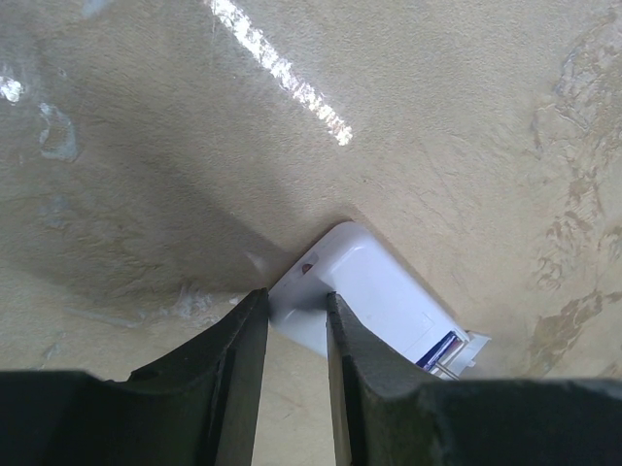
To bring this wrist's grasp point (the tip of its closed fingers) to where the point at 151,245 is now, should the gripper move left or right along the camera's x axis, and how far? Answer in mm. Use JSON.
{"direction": "left", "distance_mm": 47}

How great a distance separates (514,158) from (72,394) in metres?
0.193

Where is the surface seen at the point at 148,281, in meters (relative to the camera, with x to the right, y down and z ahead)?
(-0.059, 0.016, 0.132)

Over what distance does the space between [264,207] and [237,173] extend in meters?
0.017

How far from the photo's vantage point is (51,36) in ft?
0.291

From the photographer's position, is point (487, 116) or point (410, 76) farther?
point (487, 116)

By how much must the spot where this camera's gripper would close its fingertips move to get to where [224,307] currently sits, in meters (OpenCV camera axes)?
(-0.029, 0.004, 0.004)

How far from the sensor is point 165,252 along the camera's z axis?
13.0 cm

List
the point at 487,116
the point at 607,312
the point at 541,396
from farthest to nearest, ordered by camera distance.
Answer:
the point at 607,312 → the point at 487,116 → the point at 541,396

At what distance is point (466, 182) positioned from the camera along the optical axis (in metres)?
0.174

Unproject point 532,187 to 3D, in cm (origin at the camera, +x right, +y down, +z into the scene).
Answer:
(11.3, -2.5, 19.7)

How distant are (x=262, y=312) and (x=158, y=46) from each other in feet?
0.283

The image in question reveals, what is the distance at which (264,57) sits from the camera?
0.111 metres

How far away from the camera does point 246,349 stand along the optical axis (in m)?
0.097

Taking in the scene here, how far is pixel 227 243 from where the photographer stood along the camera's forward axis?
0.453 ft

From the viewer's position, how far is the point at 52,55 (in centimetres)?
9.1

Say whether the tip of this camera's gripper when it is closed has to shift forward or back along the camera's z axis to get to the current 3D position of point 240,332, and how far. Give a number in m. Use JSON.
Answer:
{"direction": "back", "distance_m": 0.050}

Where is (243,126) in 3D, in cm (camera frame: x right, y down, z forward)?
(-2.3, -3.4, 11.9)

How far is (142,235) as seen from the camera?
123 mm

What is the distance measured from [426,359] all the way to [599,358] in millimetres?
317

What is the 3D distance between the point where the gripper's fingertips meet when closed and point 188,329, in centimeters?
4.5

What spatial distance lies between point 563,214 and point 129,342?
0.237 meters

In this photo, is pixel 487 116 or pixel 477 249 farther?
pixel 477 249

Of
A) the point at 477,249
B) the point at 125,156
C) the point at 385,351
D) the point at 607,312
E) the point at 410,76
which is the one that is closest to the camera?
the point at 385,351

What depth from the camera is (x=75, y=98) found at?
0.097m

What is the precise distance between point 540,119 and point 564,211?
0.075 metres

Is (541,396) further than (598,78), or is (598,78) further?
(598,78)
